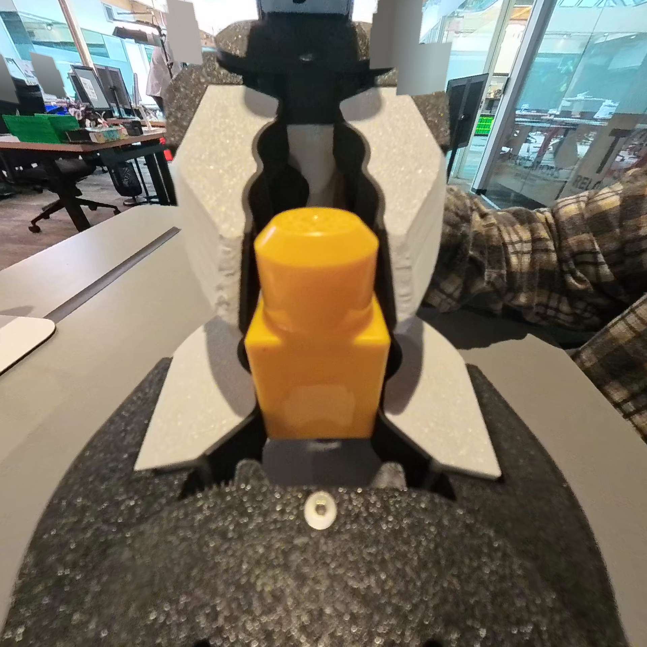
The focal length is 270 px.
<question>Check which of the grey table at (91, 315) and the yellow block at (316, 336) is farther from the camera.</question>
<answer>the grey table</answer>
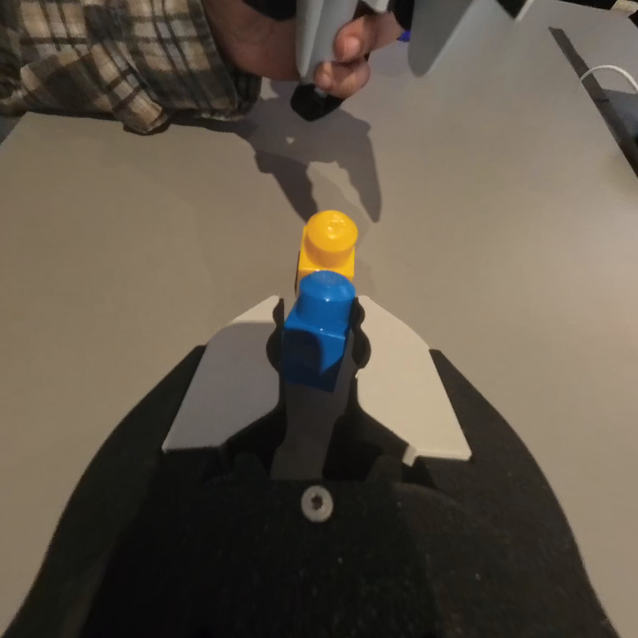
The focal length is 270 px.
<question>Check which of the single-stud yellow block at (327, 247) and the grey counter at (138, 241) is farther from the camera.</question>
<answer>the grey counter</answer>
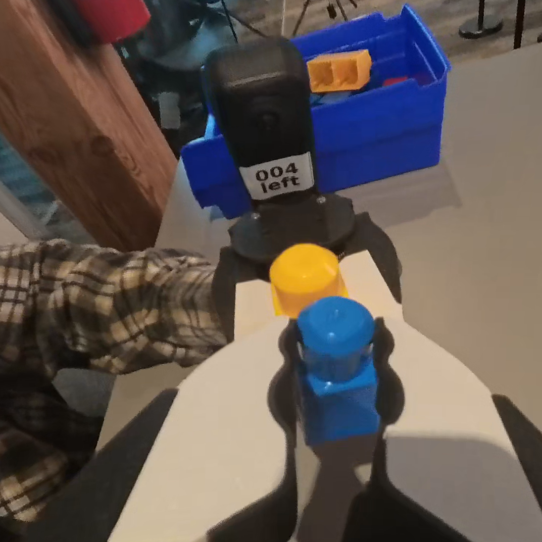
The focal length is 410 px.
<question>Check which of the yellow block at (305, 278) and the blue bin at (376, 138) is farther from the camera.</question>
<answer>the blue bin</answer>
